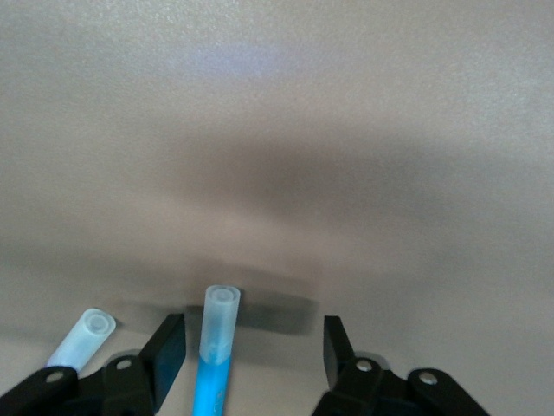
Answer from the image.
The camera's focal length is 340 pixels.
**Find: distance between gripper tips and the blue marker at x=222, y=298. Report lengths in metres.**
0.029m

